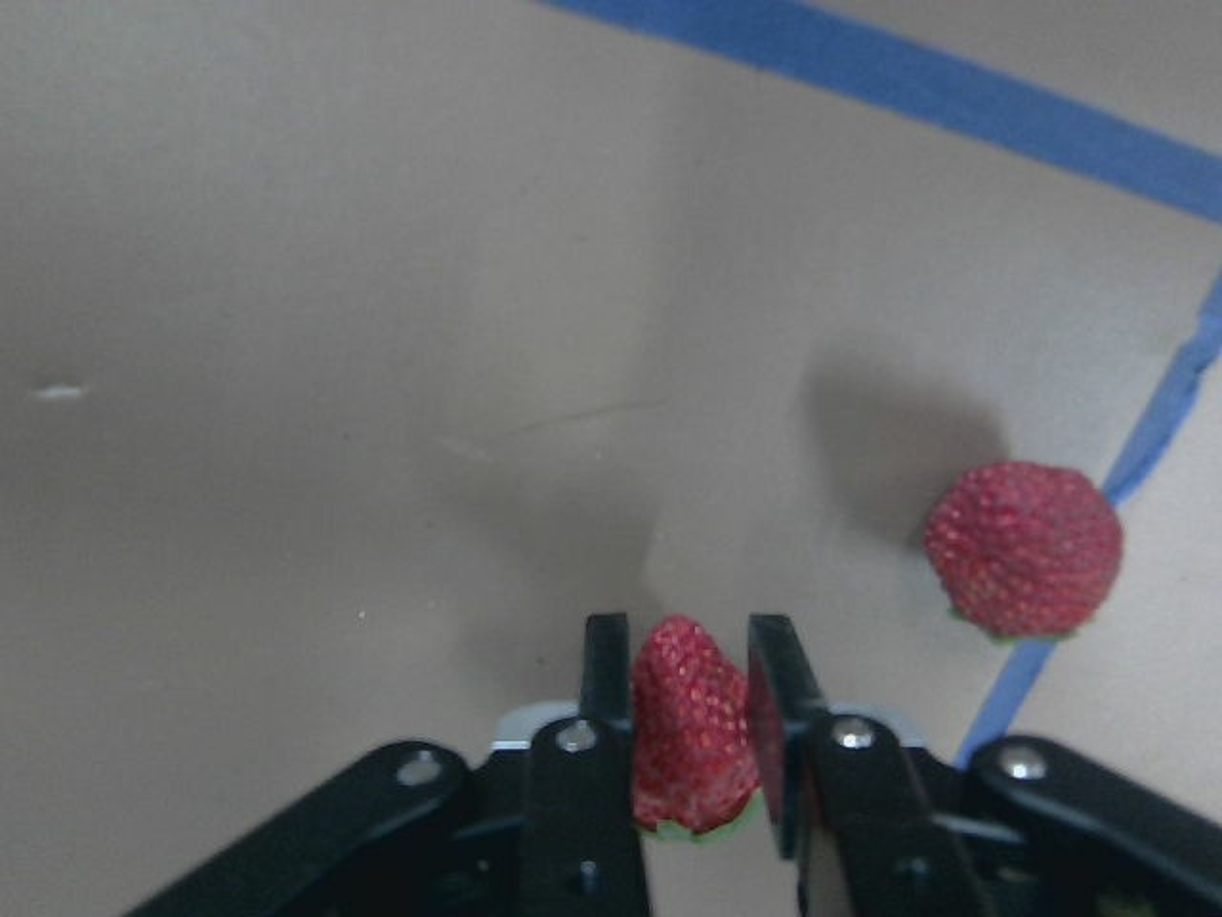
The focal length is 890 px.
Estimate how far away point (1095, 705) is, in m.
0.205
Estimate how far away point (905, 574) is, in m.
0.177
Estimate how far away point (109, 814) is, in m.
0.164
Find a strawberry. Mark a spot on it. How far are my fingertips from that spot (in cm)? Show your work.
Where the fingertips would meet: pixel (691, 672), depth ≈ 15.9 cm
Strawberry: pixel (1024, 543), depth ≈ 14.4 cm
Forward = object depth - fingertip depth = 14.4 - 15.9 = -1.5 cm
Right of the fingertips ≈ 5.2 cm
Down from the fingertips ≈ -2.4 cm
Straight-line distance = √(forward² + right² + down²) = √((-1.5)² + 5.2² + (-2.4)²) = 5.9 cm
